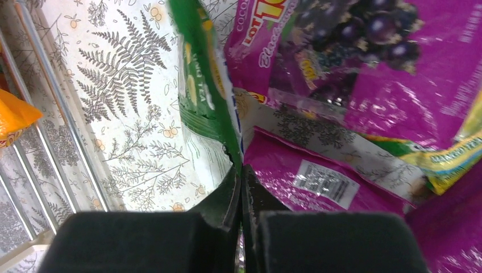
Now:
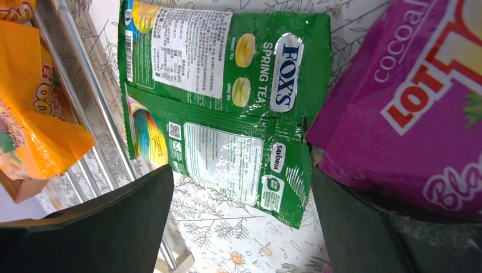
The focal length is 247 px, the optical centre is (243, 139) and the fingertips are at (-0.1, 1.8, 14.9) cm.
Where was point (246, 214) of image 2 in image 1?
[183, 160]
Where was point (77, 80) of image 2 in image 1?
[21, 69]
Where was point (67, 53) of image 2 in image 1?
[13, 47]
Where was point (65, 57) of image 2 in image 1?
[12, 49]
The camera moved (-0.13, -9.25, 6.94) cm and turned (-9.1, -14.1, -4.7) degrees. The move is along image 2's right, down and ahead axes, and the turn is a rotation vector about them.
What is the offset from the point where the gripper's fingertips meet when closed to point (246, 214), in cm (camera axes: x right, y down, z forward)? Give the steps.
Match in image 1: (183, 160)
Lens distortion: small
Corrected for the turn = (183, 160) rotated by (9.1, 14.1, 4.7) degrees = (245, 118)
Parallax in y = 118 - 214 = -96 px
Pixels from centre = 118 - 139 = -21 px
Depth = (focal length * move down - pixels from centre * move ahead) / parallax = (247 * (-9.25) - (-21) * 6.94) / (-96) = (-2284.75 - (-145.74)) / (-96) = -2139.01 / (-96) = 22.3 cm
Right of the camera = (x - centre x) * depth / focal length = (246 - 243) * 22.3 / 247 = 0.3 cm
Down from the camera = (y - centre y) * depth / focal length = (214 - 139) * 22.3 / 247 = 6.8 cm
Offset = (right, down, depth) - fingertips = (0.3, 6.8, 22.3) - (-0.1, 1.8, 14.9) = (0.4, 5.0, 7.4) cm
Would closing now pinch that exact spot? no
